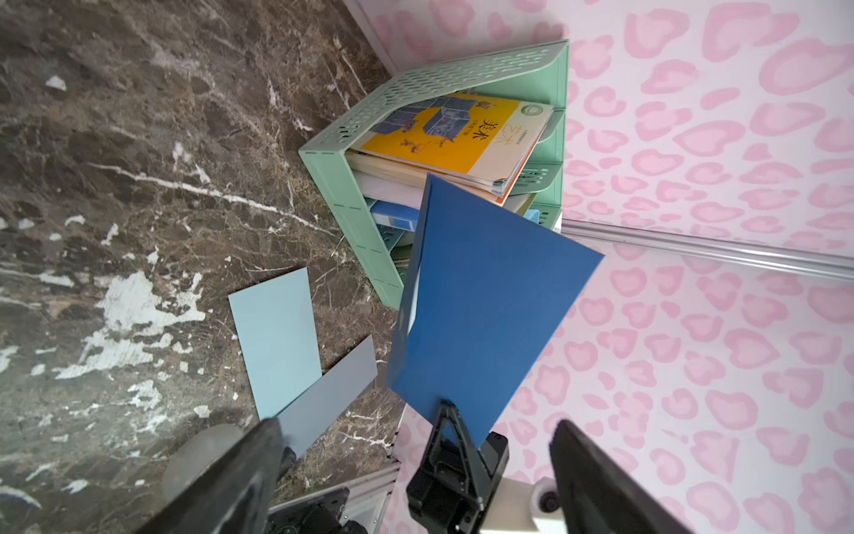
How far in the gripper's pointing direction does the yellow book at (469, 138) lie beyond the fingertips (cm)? 36.5
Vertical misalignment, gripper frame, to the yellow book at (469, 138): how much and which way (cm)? up by 5.1
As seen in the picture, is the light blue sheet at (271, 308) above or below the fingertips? above
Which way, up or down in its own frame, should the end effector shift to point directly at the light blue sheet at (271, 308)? down
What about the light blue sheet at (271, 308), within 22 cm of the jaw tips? no
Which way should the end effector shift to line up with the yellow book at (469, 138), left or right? right
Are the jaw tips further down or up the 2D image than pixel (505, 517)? up
